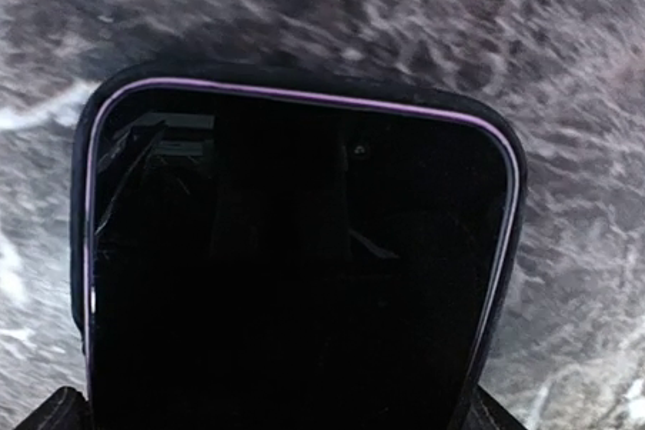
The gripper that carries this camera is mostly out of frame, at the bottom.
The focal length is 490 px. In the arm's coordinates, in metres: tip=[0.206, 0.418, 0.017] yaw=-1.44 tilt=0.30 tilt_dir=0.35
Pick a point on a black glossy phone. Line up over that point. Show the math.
Black glossy phone: at (291, 260)
Spot straight below the gripper: (265, 416)
Offset right in the picture ≈ 0.005 m
Offset up in the picture ≈ 0.038 m
Picture right, in the arm's axes = (cos(yaw), sin(yaw)) = (cos(-1.44), sin(-1.44)) = (0.130, -0.991)
Picture up, in the arm's axes = (-sin(yaw), cos(yaw)) = (0.991, 0.130)
Move = offset right × picture right + offset up × picture up = 0.005 × (0.130, -0.991) + 0.038 × (0.991, 0.130) = (0.038, 0.000) m
Goal = tip + move = (0.206, 0.418) + (0.038, 0.000) = (0.244, 0.418) m
Length of the move = √(0.038² + 0.000²) = 0.038 m
Lined up before moving (within 0.02 m)? 0.038 ≥ 0.02, so no
